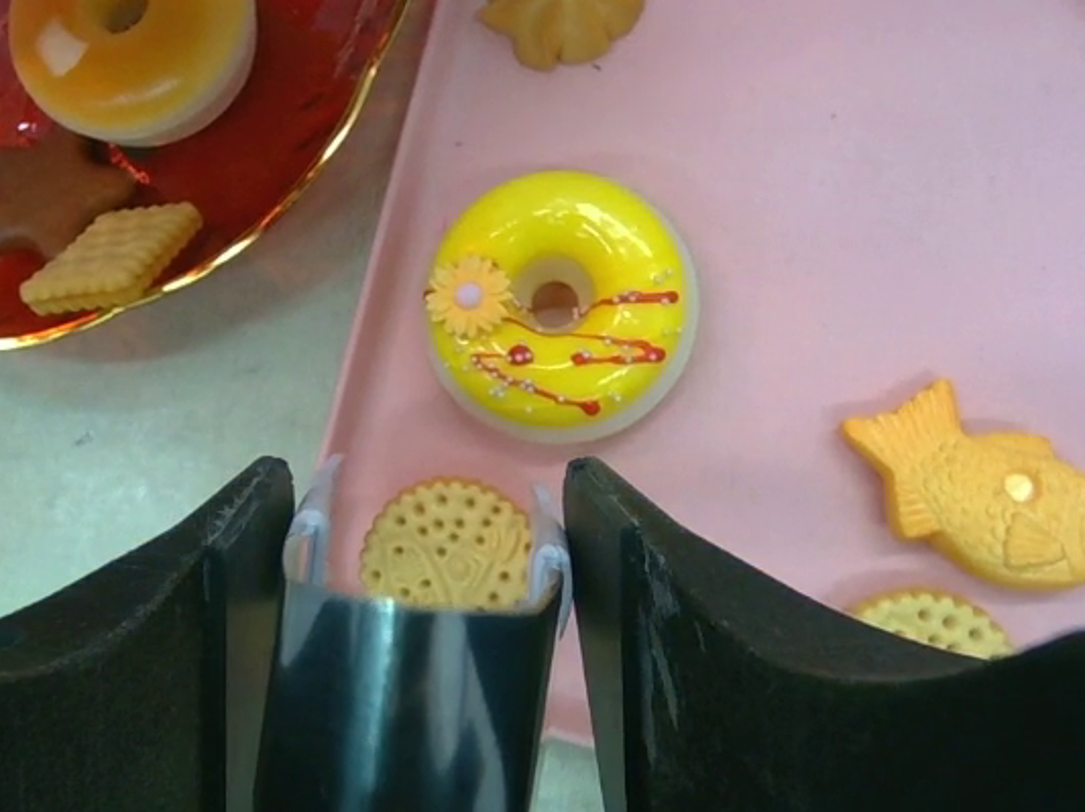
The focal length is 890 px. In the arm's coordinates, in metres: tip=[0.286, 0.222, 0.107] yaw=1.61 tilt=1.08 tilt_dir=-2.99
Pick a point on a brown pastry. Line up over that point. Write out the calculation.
Brown pastry: pixel (58, 188)
Going straight down, the gripper lands at: (498, 499)
Error right in the image ≈ -0.123 m
Error up in the image ≈ 0.089 m
Image right, in the arm's axes = (cos(yaw), sin(yaw)) = (cos(1.61), sin(1.61)) = (-0.039, 0.999)
Image up, in the arm's axes = (-sin(yaw), cos(yaw)) = (-0.999, -0.039)
Move = error right * image right + error up * image up = -0.123 * (-0.039, 0.999) + 0.089 * (-0.999, -0.039) = (-0.084, -0.126) m
Goal = tip + move = (0.286, 0.222) + (-0.084, -0.126) = (0.202, 0.096) m
Length of the move = sqrt((-0.084)^2 + (-0.126)^2) = 0.151 m
Lined up already (within 0.02 m)? 0.151 >= 0.02, so no
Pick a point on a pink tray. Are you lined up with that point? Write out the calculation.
Pink tray: pixel (963, 180)
Going straight down, the gripper lands at: (498, 499)
Error right in the image ≈ 0.120 m
Error up in the image ≈ 0.078 m
Image right, in the arm's axes = (cos(yaw), sin(yaw)) = (cos(1.61), sin(1.61)) = (-0.039, 0.999)
Image up, in the arm's axes = (-sin(yaw), cos(yaw)) = (-0.999, -0.039)
Move = error right * image right + error up * image up = 0.120 * (-0.039, 0.999) + 0.078 * (-0.999, -0.039) = (-0.083, 0.117) m
Goal = tip + move = (0.286, 0.222) + (-0.083, 0.117) = (0.203, 0.339) m
Length of the move = sqrt((-0.083)^2 + 0.117^2) = 0.143 m
Lined up (within 0.02 m)? 0.143 >= 0.02, so no
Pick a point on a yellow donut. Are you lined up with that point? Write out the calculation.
Yellow donut: pixel (131, 11)
Going straight down, the gripper lands at: (498, 499)
Error right in the image ≈ -0.092 m
Error up in the image ≈ 0.130 m
Image right, in the arm's axes = (cos(yaw), sin(yaw)) = (cos(1.61), sin(1.61)) = (-0.039, 0.999)
Image up, in the arm's axes = (-sin(yaw), cos(yaw)) = (-0.999, -0.039)
Move = error right * image right + error up * image up = -0.092 * (-0.039, 0.999) + 0.130 * (-0.999, -0.039) = (-0.126, -0.097) m
Goal = tip + move = (0.286, 0.222) + (-0.126, -0.097) = (0.160, 0.125) m
Length of the move = sqrt((-0.126)^2 + (-0.097)^2) = 0.159 m
Lined up (within 0.02 m)? 0.159 >= 0.02, so no
